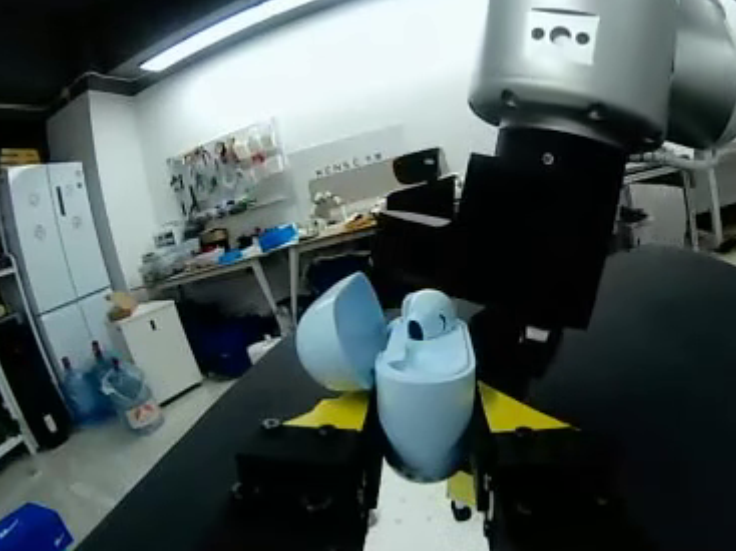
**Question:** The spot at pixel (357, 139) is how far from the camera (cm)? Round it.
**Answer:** Roughly 305 cm from the viewpoint.

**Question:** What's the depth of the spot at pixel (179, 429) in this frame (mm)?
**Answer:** I'd say 2144 mm.

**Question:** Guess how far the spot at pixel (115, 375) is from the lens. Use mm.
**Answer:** 2121 mm from the camera.

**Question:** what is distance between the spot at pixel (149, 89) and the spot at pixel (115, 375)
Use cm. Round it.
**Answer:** About 278 cm, straight-line.

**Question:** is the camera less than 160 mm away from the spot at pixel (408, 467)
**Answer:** yes

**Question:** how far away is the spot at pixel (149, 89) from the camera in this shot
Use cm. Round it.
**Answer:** Roughly 345 cm from the viewpoint.

